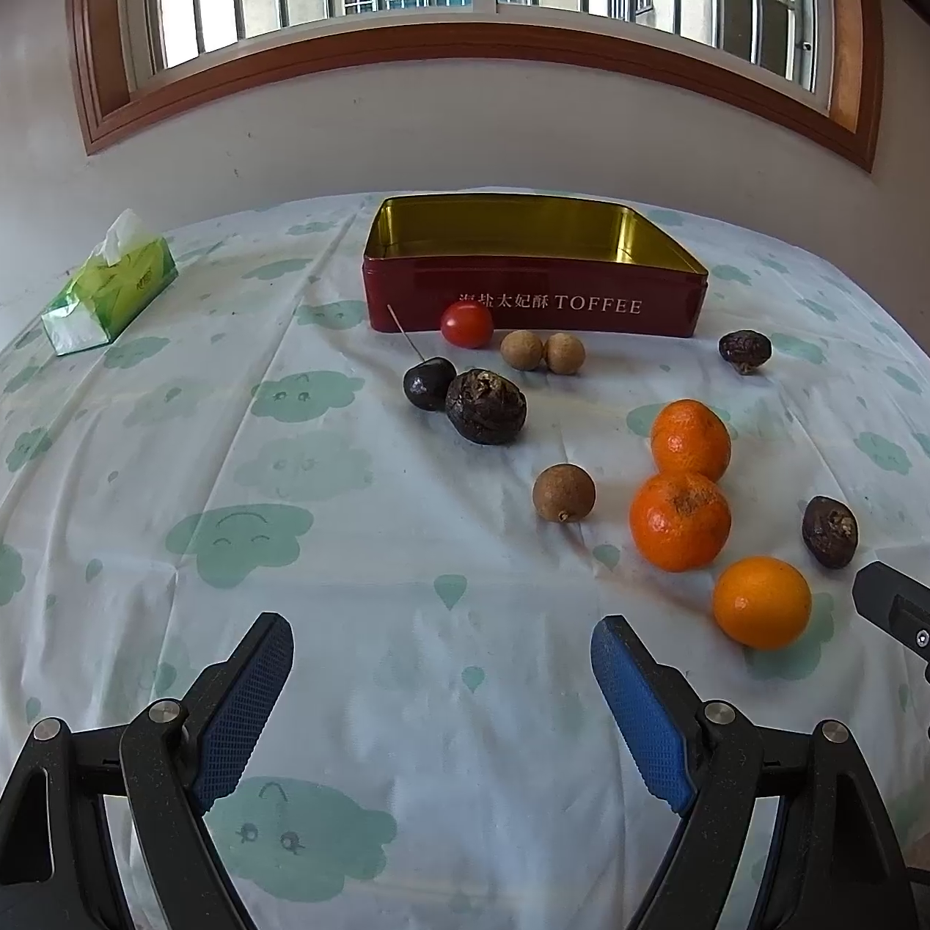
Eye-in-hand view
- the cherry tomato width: 30 mm
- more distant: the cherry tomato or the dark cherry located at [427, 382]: the cherry tomato
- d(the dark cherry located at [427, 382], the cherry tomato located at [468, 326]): 58 mm
